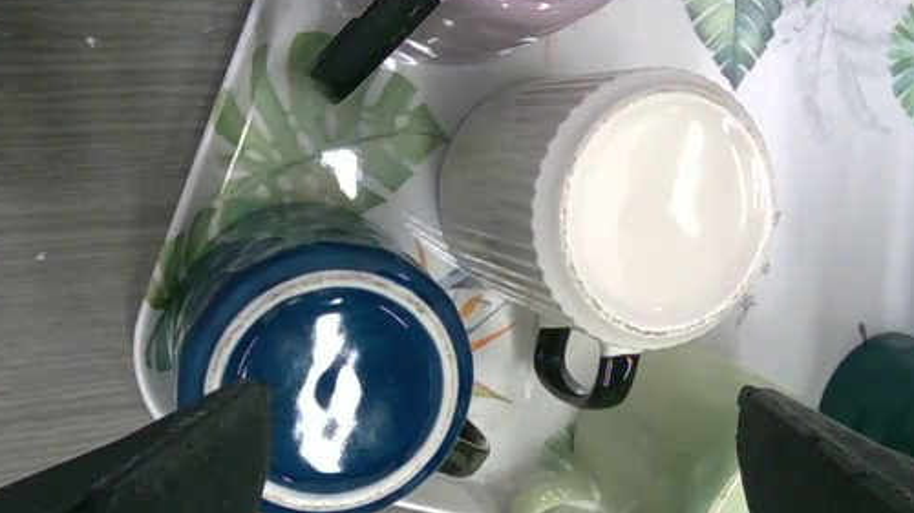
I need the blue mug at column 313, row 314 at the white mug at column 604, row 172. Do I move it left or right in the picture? right
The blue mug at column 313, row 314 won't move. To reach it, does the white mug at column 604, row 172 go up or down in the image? down
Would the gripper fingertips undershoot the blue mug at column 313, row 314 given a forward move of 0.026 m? yes
